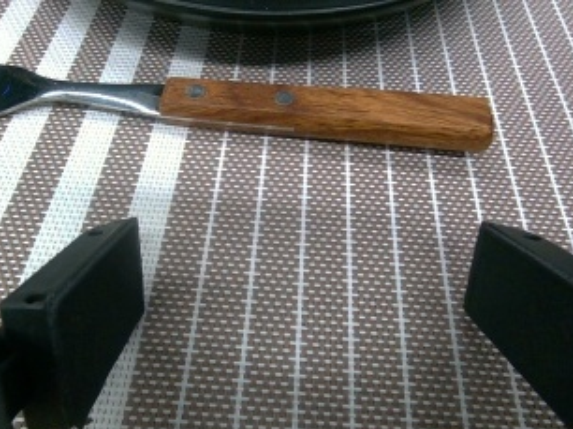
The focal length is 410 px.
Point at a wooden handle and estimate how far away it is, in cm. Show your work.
Location: (392, 117)
Opposite edges: (162, 98), (491, 125)
Size in the image = √((491 − 162)² + (125 − 98)²) = 330 px
True size ≈ 9.6 cm
Depth = focal length × true size / size in the image = 410 × 9.6 / 330 = 11.9 cm
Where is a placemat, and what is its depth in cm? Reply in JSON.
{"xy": [306, 345], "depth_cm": 9.8}
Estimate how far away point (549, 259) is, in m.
0.071
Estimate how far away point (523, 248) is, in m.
0.075
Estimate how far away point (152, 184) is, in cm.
11.8
